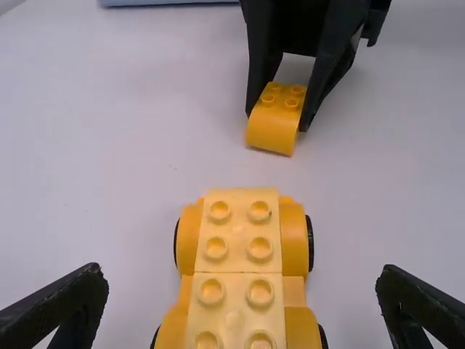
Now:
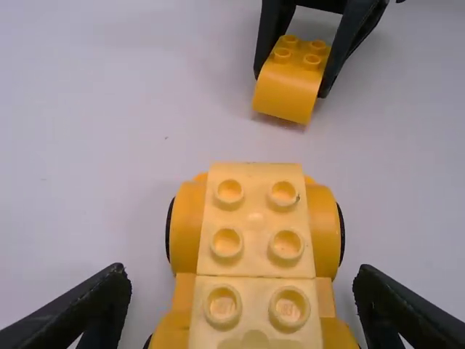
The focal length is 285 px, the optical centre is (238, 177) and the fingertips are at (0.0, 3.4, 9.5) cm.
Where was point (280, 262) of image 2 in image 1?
[254, 260]
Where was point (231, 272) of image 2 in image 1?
[219, 269]
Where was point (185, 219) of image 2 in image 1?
[188, 233]
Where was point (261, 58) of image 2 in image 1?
[251, 103]
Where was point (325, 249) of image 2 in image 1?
[294, 251]
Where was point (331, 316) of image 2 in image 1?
[303, 305]
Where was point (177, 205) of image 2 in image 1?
[182, 223]
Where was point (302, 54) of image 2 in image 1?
[284, 98]
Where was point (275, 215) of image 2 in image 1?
[252, 226]
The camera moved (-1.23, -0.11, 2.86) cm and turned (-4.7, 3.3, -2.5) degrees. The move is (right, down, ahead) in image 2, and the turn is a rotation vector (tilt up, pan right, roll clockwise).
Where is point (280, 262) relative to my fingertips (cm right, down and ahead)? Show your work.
Match in image 1: (254, 260)
Lens distortion: small
Corrected for the turn = (254, 260) rotated by (4.7, -3.3, 2.5) degrees = (234, 235)
Parallax in x = 234 − 280 = -46 px
Pixels from centre = 234 − 238 = -4 px
Depth = (focal length × move right − pixels from centre × move ahead) ÷ parallax = (285 × (-1.23) − (-4) × 2.86) ÷ (-46) = (-350.55 − (-11.44)) ÷ (-46) = -339.11 ÷ (-46) = 7.4 cm
Right of the camera = (x − centre x) × depth ÷ focal length = (280 − 238) × 7.4 ÷ 285 = 1.1 cm
Down from the camera = (y − centre y) × depth ÷ focal length = (262 − 177) × 7.4 ÷ 285 = 2.2 cm
From the fingertips = (right, down, depth) − fingertips = (1.1, 2.2, 7.4) − (0.0, 3.4, 9.5) = (1.1, -1.2, -2.1) cm
Would closing now pinch that exact spot? no
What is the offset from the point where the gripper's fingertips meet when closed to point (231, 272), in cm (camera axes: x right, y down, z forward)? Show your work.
Match in image 1: (219, 269)
Lens distortion: small
Corrected for the turn = (219, 269) rotated by (4.7, -3.3, 2.5) degrees = (200, 243)
Parallax in x = 200 − 231 = -31 px
Pixels from centre = 200 − 238 = -38 px
Depth = (focal length × move right − pixels from centre × move ahead) ÷ parallax = (285 × (-1.23) − (-38) × 2.86) ÷ (-31) = (-350.55 − (-108.68)) ÷ (-31) = -241.87 ÷ (-31) = 7.8 cm
Right of the camera = (x − centre x) × depth ÷ focal length = (231 − 238) × 7.8 ÷ 285 = -0.2 cm
Down from the camera = (y − centre y) × depth ÷ focal length = (272 − 177) × 7.8 ÷ 285 = 2.6 cm
From the fingertips = (right, down, depth) − fingertips = (-0.2, 2.6, 7.8) − (0.0, 3.4, 9.5) = (-0.2, -0.8, -1.7) cm
Would closing now pinch that exact spot? maybe
